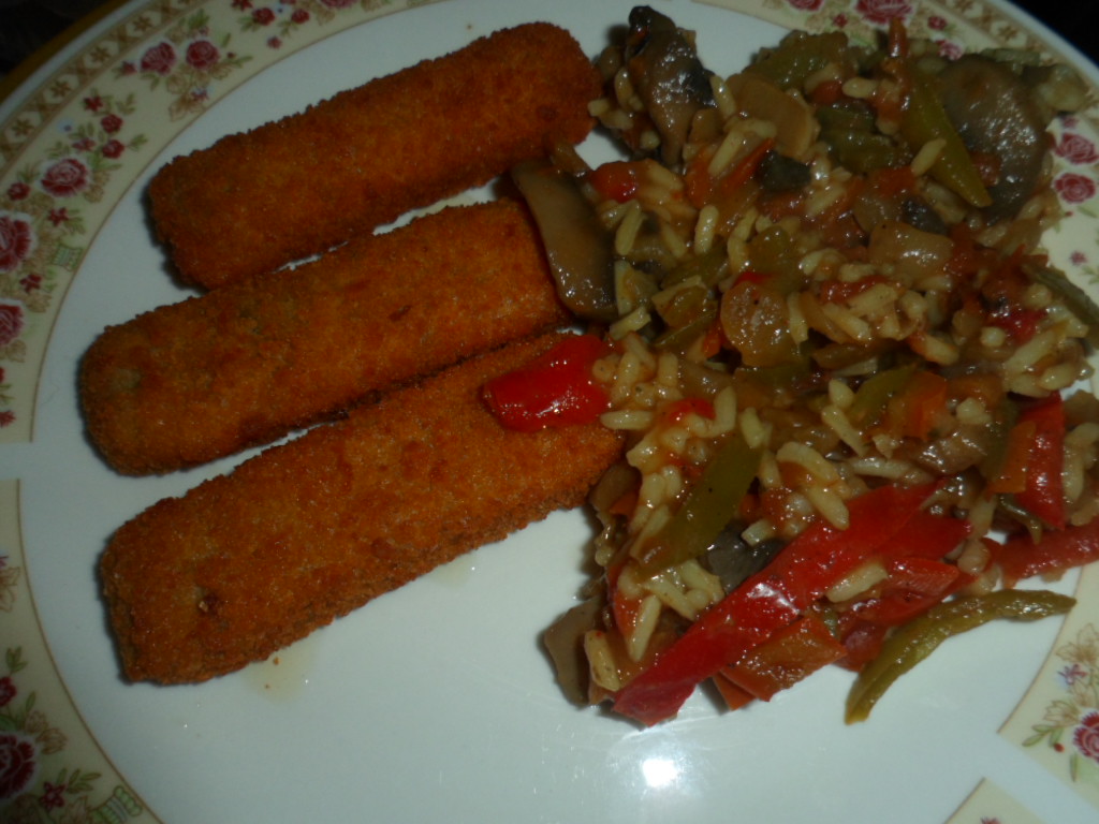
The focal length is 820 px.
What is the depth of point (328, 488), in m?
0.136
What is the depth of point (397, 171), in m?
0.166
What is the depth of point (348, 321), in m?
0.149
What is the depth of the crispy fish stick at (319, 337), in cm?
15.8
